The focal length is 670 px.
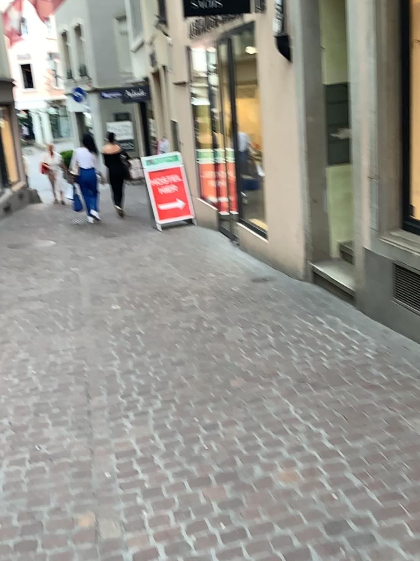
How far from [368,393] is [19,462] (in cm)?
184

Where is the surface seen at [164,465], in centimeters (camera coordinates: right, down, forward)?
(-21, 85, 308)

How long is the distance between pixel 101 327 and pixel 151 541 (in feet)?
8.57

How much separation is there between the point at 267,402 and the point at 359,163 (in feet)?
6.22

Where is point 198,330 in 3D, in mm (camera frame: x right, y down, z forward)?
(-81, 356, 4796)

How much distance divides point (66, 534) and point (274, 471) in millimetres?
909

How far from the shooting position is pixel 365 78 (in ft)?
14.3

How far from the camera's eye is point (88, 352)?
180 inches

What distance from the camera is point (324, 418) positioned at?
3389mm

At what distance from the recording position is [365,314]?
477 cm

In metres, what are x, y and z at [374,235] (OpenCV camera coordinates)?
(1.13, -0.31, 4.61)

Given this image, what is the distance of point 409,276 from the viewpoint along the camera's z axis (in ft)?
14.3

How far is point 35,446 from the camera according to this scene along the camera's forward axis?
133 inches

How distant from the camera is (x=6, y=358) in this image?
179 inches

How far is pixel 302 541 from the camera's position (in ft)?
7.95

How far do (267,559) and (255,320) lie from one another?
2609 millimetres

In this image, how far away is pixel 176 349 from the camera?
178 inches
